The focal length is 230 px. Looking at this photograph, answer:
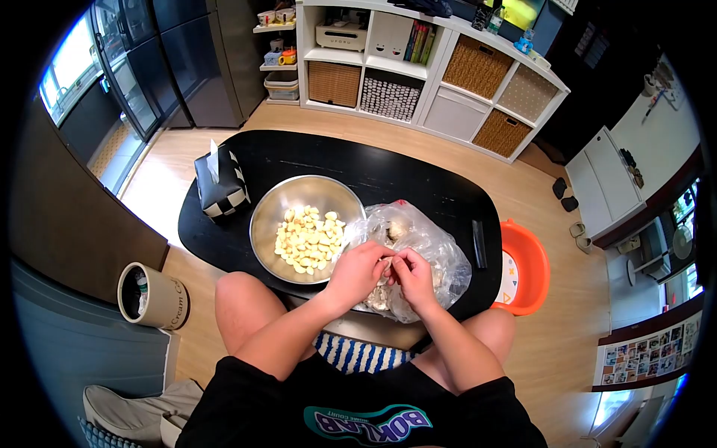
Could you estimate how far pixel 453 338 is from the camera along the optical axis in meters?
0.352

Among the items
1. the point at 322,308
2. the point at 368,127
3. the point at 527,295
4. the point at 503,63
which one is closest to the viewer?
the point at 322,308

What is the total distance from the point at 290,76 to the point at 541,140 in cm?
227.0

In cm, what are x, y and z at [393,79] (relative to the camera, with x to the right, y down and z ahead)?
(18.3, -85.3, 106.7)

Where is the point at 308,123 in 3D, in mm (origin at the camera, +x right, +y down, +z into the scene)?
(-324, -680, 1286)

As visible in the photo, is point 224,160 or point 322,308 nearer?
point 322,308

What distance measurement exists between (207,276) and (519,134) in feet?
6.431

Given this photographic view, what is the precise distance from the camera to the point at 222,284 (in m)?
0.387

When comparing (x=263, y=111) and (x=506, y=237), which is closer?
(x=506, y=237)

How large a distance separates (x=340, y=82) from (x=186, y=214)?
1.105 m

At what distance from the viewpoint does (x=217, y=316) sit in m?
0.369

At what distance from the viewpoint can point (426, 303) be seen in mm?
375

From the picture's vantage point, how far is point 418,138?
130.7cm

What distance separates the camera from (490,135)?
1.219 meters

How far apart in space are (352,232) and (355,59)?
3.474 feet

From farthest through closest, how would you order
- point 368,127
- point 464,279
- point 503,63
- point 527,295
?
point 368,127 > point 503,63 > point 527,295 > point 464,279

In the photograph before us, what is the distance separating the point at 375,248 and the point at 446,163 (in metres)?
1.116

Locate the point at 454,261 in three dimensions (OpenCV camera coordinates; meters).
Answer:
(0.211, 0.064, 0.485)

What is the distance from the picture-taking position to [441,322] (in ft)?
1.191

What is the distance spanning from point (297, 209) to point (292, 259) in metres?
0.132

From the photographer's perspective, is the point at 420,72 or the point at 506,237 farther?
the point at 420,72

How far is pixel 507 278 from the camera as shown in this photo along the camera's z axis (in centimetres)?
77.9

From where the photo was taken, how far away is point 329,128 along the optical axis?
4.102 ft
